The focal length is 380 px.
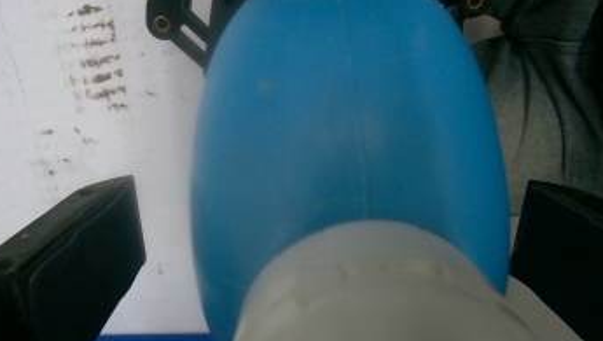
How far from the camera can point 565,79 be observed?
0.36m

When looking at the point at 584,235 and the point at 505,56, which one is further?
the point at 505,56

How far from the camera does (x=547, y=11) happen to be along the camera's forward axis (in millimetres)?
372

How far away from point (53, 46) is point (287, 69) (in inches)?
10.39

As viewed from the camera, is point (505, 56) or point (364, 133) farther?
point (505, 56)

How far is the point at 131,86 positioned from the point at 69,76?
4.6cm

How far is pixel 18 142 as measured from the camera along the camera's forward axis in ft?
0.91

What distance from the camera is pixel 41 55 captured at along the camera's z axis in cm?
26.1

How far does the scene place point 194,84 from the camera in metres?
0.27

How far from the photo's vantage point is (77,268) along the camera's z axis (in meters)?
0.07

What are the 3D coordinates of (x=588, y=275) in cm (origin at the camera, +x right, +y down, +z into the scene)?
(5.5, 2.0, 7.4)

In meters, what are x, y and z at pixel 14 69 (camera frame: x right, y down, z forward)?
(-0.205, -0.072, 0.263)

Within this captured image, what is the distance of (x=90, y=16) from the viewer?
0.836 feet

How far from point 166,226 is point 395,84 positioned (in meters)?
0.26

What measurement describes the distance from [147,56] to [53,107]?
82 millimetres

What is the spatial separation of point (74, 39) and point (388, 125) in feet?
0.87

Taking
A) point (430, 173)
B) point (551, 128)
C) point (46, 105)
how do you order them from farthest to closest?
point (551, 128), point (46, 105), point (430, 173)

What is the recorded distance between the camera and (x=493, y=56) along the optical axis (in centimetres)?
42.0

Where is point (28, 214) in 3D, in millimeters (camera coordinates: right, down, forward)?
(-218, 35, 294)

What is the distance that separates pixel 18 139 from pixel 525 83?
0.46 meters

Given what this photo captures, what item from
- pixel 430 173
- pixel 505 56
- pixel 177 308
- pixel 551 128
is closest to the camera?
pixel 430 173

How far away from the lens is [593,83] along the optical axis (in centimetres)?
35.5

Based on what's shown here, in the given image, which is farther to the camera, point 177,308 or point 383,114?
point 177,308
